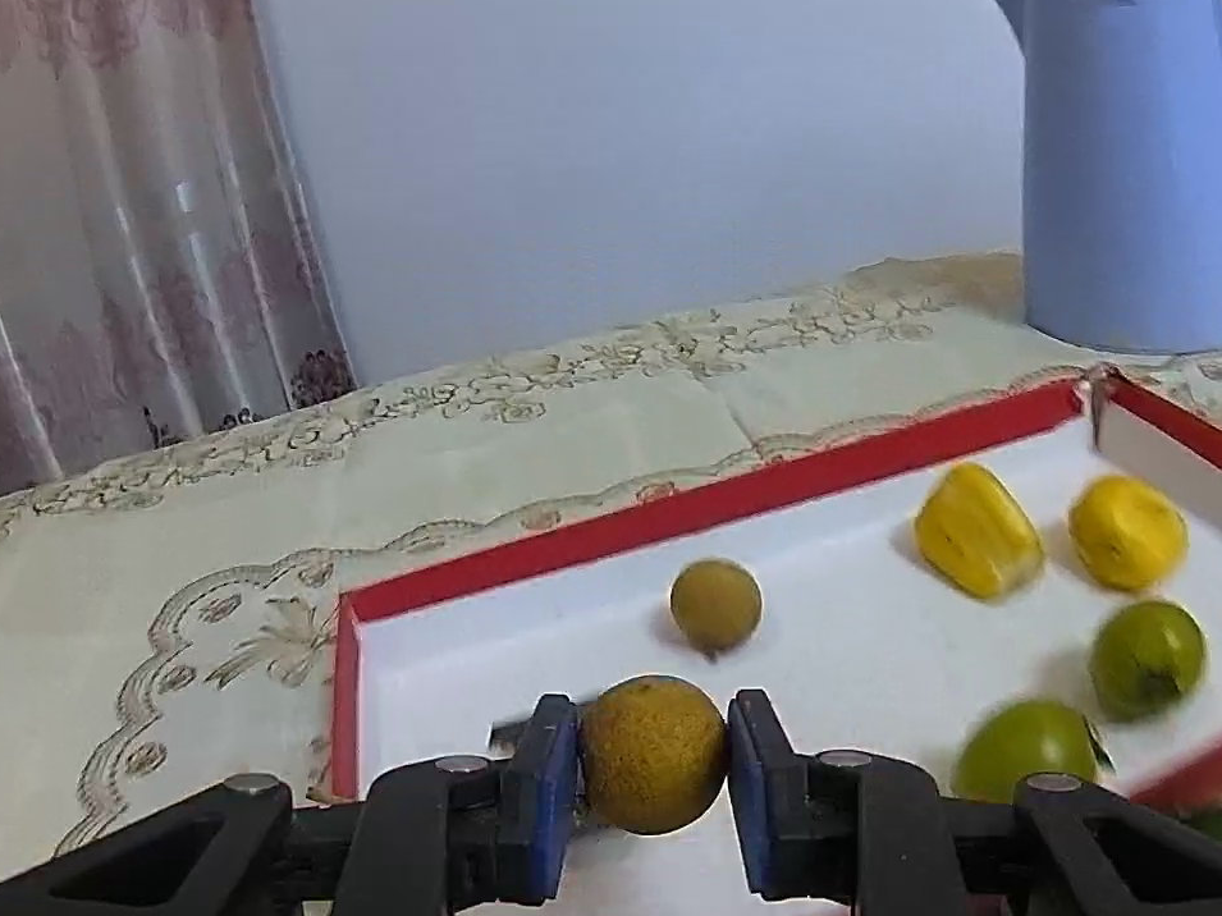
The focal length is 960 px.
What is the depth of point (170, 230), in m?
1.07
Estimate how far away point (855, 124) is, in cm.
109.4
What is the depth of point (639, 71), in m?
1.10
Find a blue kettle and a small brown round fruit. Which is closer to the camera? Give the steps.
Blue kettle: pixel (1145, 205), depth ≈ 45.4 cm
Small brown round fruit: pixel (712, 598), depth ≈ 29.7 cm
Comparison: 29.7 < 45.4
Answer: small brown round fruit
